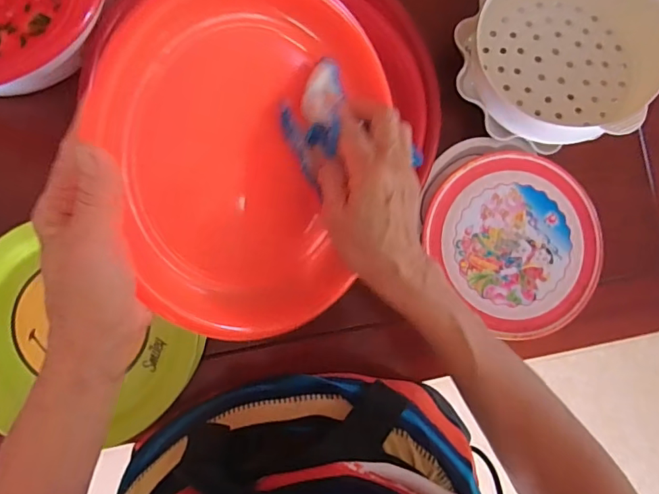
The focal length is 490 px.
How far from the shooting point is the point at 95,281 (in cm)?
24.2

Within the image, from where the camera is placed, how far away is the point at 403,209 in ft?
1.096

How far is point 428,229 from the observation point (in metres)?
0.449

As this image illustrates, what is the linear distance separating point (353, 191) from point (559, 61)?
293mm

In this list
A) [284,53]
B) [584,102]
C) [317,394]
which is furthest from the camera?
[584,102]

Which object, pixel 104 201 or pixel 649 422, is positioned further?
pixel 649 422

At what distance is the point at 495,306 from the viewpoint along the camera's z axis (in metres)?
0.451

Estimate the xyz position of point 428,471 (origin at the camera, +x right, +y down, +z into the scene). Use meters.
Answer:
(0.073, 0.164, 0.363)

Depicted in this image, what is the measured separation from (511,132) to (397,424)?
0.285m

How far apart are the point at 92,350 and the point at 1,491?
0.276 feet

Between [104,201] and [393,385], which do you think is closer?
[104,201]

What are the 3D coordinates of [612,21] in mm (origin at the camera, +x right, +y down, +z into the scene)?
(283, -226, 465)

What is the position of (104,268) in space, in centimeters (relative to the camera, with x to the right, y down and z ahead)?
(-11.1, 1.0, 24.4)

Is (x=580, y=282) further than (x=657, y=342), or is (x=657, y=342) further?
(x=657, y=342)

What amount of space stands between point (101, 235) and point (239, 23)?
0.492 feet

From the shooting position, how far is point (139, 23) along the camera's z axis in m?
0.243

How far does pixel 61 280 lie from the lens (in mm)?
240

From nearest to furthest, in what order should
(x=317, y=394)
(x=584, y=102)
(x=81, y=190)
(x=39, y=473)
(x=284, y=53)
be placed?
(x=81, y=190) → (x=39, y=473) → (x=284, y=53) → (x=317, y=394) → (x=584, y=102)

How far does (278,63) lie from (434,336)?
208 millimetres

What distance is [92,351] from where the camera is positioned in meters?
0.256

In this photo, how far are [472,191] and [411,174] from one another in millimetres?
134

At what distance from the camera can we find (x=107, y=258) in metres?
0.245

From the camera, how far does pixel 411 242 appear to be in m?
0.335
